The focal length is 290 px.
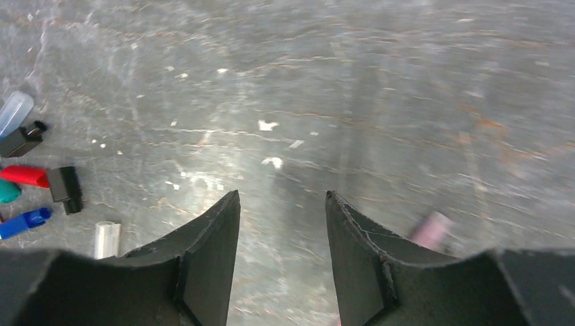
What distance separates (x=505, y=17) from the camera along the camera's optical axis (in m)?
0.169

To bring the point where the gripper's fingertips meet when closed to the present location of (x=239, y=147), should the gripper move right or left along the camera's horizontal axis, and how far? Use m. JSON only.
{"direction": "left", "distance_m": 0.029}

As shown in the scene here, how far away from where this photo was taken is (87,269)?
3.9cm

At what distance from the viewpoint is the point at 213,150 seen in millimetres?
196

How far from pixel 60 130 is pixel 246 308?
0.183m

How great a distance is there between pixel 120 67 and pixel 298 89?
4.85 inches

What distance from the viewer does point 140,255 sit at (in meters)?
0.070

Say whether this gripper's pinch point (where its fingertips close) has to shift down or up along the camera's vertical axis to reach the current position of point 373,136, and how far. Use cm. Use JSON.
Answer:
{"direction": "up", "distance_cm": 3.4}

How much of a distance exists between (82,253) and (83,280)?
221mm

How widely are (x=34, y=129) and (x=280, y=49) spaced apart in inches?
6.97

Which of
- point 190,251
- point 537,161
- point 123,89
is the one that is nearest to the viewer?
point 190,251

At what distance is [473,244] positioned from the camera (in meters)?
0.182

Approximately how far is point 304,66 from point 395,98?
0.060m

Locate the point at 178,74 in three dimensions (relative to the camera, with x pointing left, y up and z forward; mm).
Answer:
(71, 60, 195)

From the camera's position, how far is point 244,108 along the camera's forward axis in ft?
0.628

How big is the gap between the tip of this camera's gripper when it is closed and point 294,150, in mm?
48

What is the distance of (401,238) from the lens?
0.288ft

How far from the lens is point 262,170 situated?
0.635 ft

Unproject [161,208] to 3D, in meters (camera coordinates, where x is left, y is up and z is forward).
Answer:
(0.087, -0.031, 0.204)

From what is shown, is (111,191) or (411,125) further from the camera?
(111,191)

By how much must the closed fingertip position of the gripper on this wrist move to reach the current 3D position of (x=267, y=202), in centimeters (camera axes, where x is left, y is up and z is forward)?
(1.1, -0.9, 4.6)

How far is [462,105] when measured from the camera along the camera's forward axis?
0.578 feet

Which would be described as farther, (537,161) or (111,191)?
(111,191)

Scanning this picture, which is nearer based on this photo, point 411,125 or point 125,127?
point 411,125

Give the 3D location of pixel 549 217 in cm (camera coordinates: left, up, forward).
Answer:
(-16.0, -3.2, 17.6)

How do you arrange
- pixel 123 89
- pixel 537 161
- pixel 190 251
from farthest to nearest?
pixel 123 89 > pixel 537 161 > pixel 190 251

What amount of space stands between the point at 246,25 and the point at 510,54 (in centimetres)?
16.0
